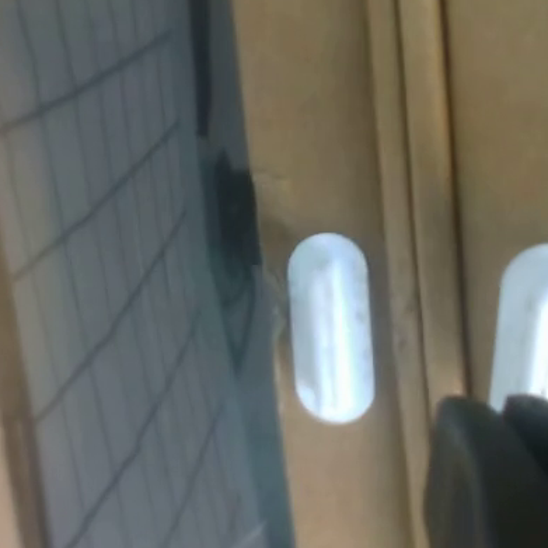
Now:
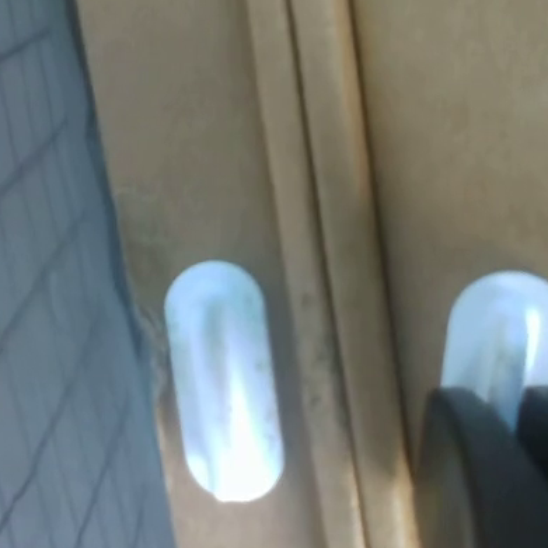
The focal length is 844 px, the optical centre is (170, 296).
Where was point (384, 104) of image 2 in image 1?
[469, 117]
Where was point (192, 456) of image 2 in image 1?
[301, 385]
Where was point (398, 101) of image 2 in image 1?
[480, 115]
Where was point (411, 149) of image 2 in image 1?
[488, 152]
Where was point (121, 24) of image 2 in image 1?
[268, 51]
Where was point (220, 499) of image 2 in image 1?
[322, 420]
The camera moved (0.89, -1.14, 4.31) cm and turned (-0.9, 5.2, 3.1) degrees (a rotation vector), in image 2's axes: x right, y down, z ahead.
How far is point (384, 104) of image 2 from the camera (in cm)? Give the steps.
Same point in image 1: (469, 117)
Lens distortion: small
Without the rotation = (469, 117) rotated by (0.9, -5.2, -3.1) degrees = (376, 95)
Parallax in y = 95 - 104 = -9 px, too small to triangulate
Depth ≈ 12.0 cm
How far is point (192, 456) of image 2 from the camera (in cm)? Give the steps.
Same point in image 1: (301, 385)
Lens distortion: small
Without the rotation = (301, 385) rotated by (0.9, -5.2, -3.1) degrees = (228, 366)
Parallax in y = 366 - 456 = -90 px
Pixels from centre = 366 - 296 = 70 px
Depth = (focal length × move down - pixels from centre × move ahead) / parallax = (844 × (-1.14) - 70 × 4.31) / (-90) = (-962.16 - 301.7) / (-90) = -1263.86 / (-90) = 14.0 cm
